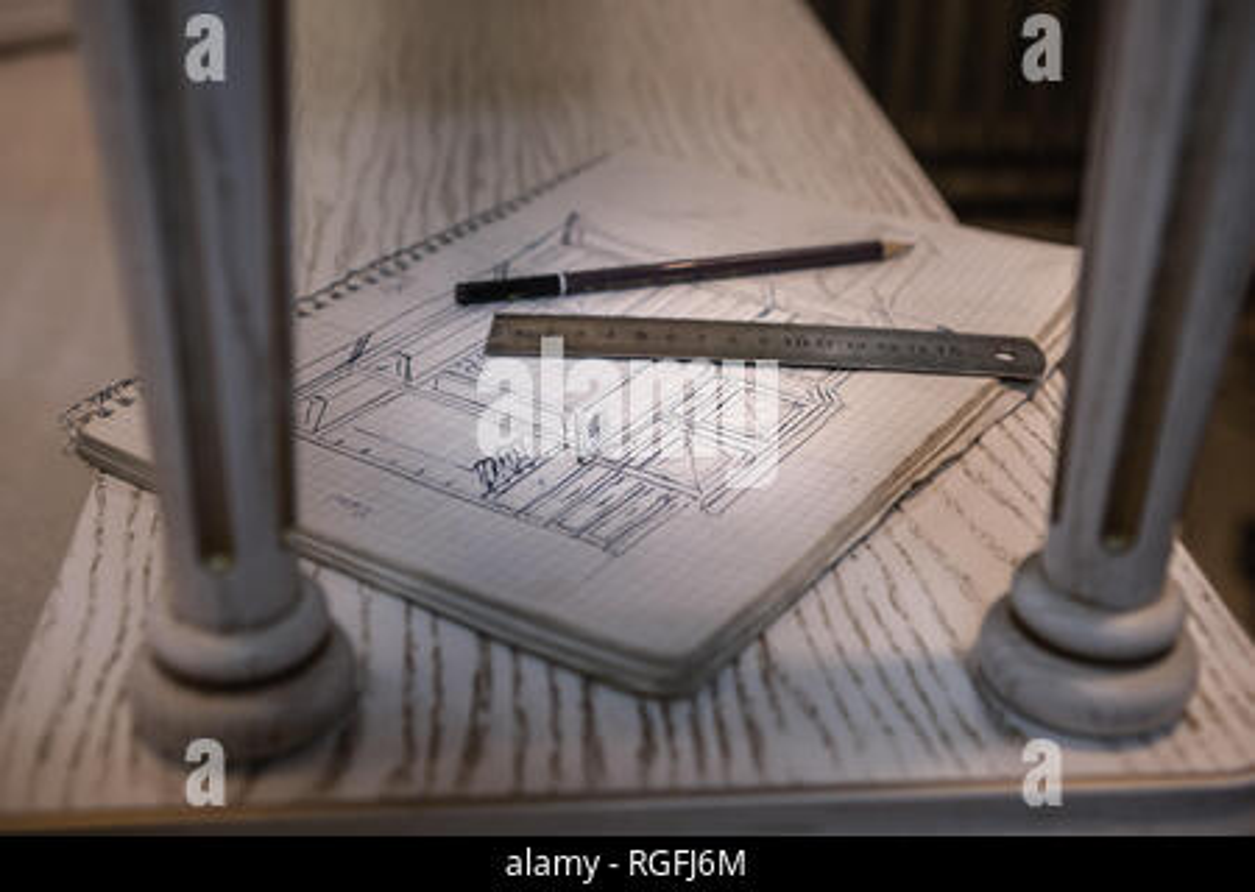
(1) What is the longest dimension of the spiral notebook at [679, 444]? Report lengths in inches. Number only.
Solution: 11.3
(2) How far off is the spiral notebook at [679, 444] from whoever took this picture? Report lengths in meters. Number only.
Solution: 0.607
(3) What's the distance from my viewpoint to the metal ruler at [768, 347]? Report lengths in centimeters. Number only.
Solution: 65.2
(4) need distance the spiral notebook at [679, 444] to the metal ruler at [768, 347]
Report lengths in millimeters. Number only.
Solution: 63
